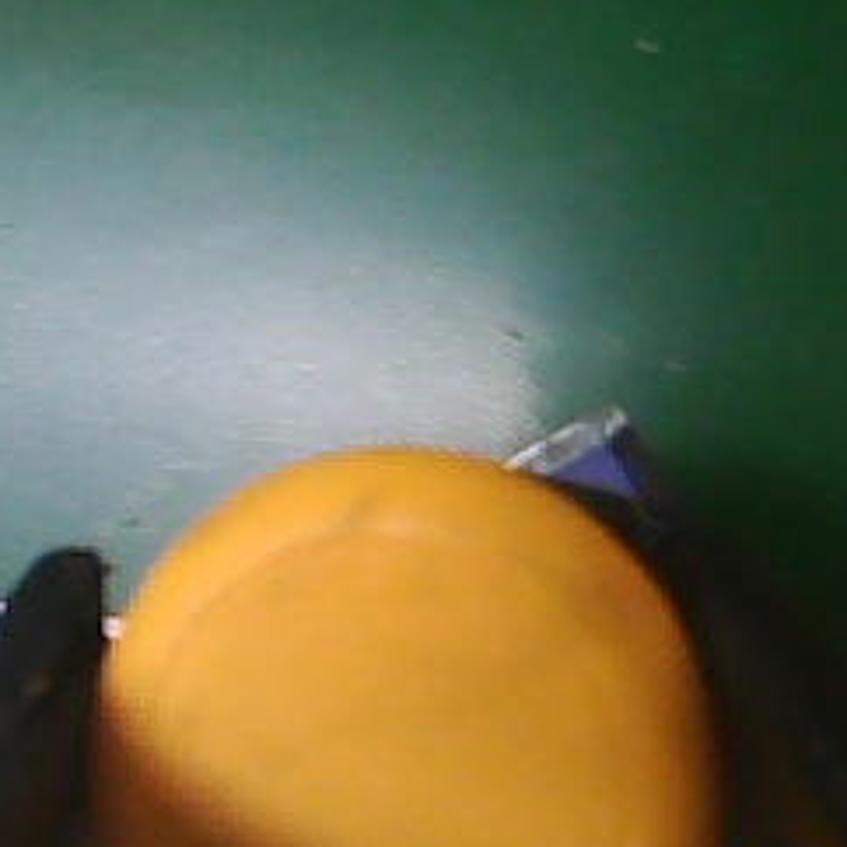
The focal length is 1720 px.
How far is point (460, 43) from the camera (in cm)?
21.6
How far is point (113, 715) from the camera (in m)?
0.095
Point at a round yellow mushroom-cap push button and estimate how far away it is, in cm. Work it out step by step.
Location: (404, 764)
Edges: (96, 770), (715, 770)
Span in pixels = 715 − 96 = 619 px
Real span ≈ 3.3 cm
Distance from the camera = focal length × real span ÷ span in pixels = 1720 × 3.3 ÷ 619 = 9.2 cm
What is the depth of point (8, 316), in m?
0.218
